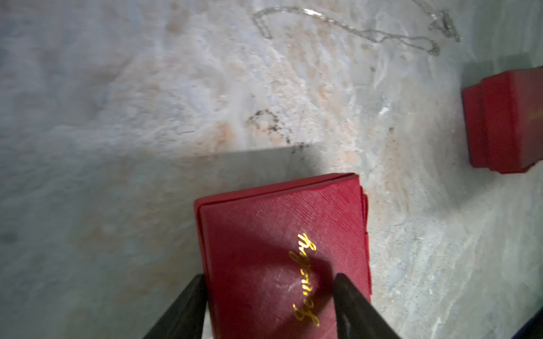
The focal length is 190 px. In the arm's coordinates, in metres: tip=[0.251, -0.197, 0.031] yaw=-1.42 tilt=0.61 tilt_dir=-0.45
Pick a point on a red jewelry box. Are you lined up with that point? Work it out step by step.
Red jewelry box: pixel (279, 228)
Where the gripper would land if it went straight down: (268, 280)
Gap right in the image ≈ 0.002 m
Gap up in the image ≈ 0.026 m
Image right, in the arm's axes = (cos(yaw), sin(yaw)) = (cos(-1.42), sin(-1.42)) = (0.150, -0.989)
Image up, in the arm's axes = (-sin(yaw), cos(yaw)) = (0.989, 0.150)
Move = gap right × image right + gap up × image up = 0.002 × (0.150, -0.989) + 0.026 × (0.989, 0.150) = (0.026, 0.002) m
Goal = tip + move = (0.251, -0.197) + (0.026, 0.002) = (0.277, -0.195) m
Distance to move = √(0.026² + 0.002²) = 0.026 m
Lined up (within 0.02 m)? 0.026 ≥ 0.02, so no
